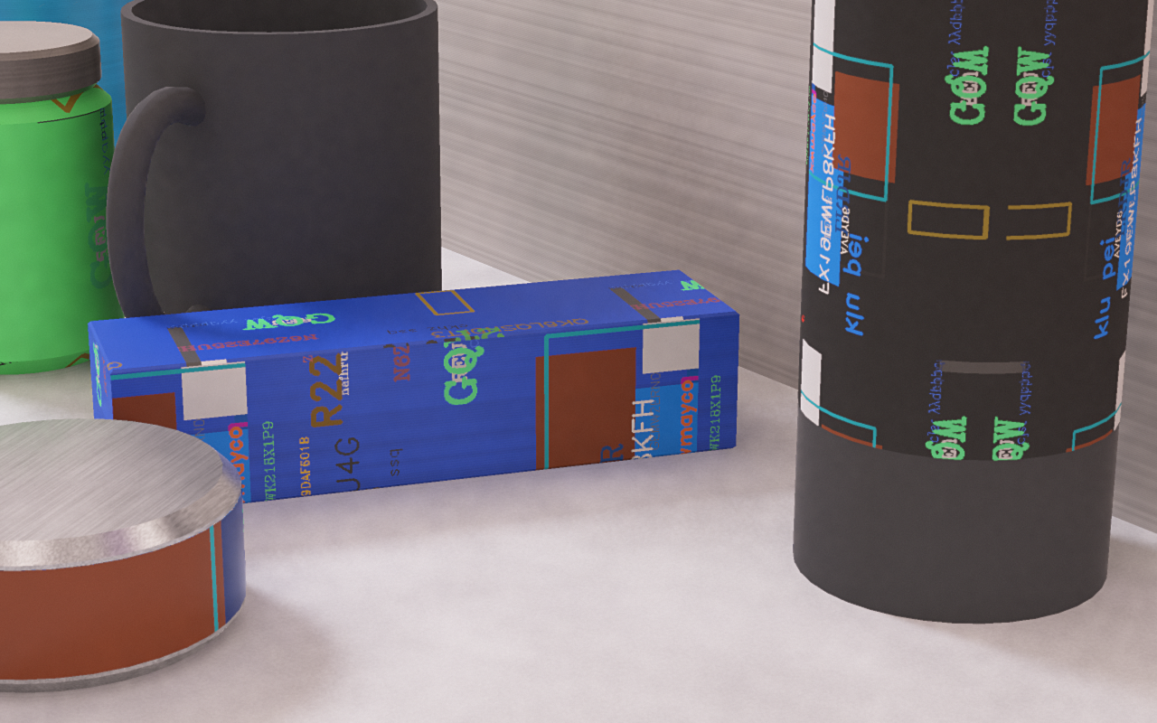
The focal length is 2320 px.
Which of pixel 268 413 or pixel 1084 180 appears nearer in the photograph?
pixel 1084 180

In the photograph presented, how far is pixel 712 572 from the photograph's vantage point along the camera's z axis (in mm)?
560

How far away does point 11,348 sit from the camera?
693 millimetres

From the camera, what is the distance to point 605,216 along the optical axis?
0.756 m

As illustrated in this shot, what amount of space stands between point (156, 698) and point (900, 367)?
17.8 cm

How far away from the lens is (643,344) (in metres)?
0.624

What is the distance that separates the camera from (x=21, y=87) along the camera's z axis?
673 mm

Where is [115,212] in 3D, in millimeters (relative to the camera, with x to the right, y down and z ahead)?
(-123, -40, 619)

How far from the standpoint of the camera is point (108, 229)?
0.621m

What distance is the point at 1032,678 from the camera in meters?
0.506

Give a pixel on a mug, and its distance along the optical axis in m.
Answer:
(276, 154), 0.642 m

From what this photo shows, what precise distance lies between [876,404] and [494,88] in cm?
30.6

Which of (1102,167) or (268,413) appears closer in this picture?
(1102,167)

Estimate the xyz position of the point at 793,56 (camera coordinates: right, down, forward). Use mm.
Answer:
(62, -87, 666)

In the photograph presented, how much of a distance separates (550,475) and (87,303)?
16.8cm

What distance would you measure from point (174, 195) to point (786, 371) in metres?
0.187

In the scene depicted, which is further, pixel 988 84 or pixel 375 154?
pixel 375 154

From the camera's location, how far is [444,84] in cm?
82.2
